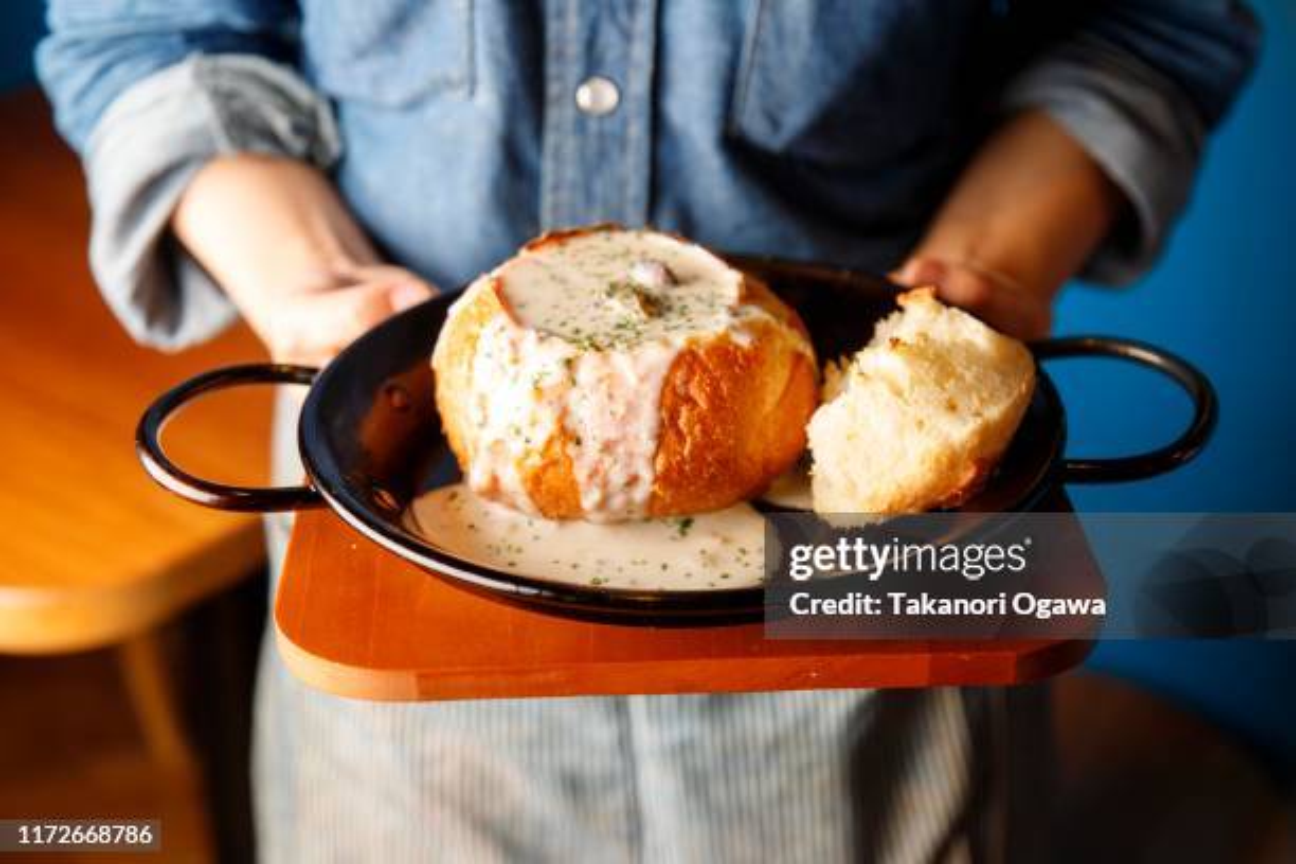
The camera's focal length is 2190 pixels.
How far is the bread bowl at <623, 380> away from the wooden serving tray at <549, 655>? A rough figure will do. -> 0.09 m
Any idea how far the black pan handle at <212, 488> is from the black skillet at <407, 443>? A rough figure will do. -> 0.09 m
Estimate how far the point at <354, 716> lies from the point at <1013, 361> in the physical scene. A rough figure will do. -> 0.29 m
Please tell me the depth of the black skillet at <407, 443> as seen from the camera. A rough figure will do. -> 0.72 m
Tell me the distance from the viewpoint to the wooden serving tray at <549, 655>. A rough figure will do. -> 0.62 m
How far from the camera would you say the point at <354, 716> is? A rough figure will do. -> 0.81 m
